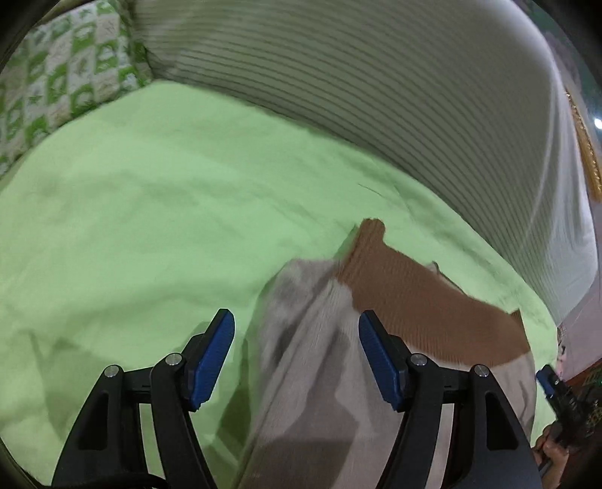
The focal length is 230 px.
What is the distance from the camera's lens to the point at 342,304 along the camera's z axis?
145mm

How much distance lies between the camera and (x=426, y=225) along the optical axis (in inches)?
9.40

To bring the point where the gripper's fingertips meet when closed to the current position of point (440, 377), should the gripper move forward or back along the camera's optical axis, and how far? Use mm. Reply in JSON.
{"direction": "back", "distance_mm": 70}

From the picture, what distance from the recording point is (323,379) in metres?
0.122

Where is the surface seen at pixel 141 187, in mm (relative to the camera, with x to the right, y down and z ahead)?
(-113, -47, 140)

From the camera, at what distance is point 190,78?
0.203 meters

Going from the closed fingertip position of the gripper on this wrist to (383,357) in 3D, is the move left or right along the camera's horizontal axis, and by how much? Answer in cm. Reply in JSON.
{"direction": "right", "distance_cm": 3.5}

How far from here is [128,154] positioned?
147 mm

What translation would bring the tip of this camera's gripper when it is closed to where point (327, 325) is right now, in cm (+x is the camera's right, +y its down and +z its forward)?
(2.0, 0.9, 0.4)

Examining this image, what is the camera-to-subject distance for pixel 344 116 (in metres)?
0.212

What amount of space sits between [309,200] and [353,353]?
0.124 meters

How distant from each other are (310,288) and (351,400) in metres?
0.079

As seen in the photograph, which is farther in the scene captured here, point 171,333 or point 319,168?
point 319,168

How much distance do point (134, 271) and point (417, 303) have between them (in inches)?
8.29

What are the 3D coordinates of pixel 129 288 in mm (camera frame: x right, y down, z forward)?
(-97, 22, 111)

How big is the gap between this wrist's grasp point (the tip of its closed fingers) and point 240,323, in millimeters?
33

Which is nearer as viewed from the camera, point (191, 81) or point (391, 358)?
point (391, 358)

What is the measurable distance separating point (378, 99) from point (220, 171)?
17.0 cm

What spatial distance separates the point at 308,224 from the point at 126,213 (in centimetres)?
13.8

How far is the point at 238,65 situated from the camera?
0.614 feet

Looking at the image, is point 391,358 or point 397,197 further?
point 397,197

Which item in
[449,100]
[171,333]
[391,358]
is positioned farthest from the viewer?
[449,100]

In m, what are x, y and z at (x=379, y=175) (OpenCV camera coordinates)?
(0.092, -0.083, 0.231)

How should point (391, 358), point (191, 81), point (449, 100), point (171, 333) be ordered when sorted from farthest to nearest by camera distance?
1. point (191, 81)
2. point (449, 100)
3. point (171, 333)
4. point (391, 358)

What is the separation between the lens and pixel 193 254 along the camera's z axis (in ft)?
0.450

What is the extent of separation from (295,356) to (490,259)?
33.5 centimetres

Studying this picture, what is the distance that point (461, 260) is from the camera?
0.248 m
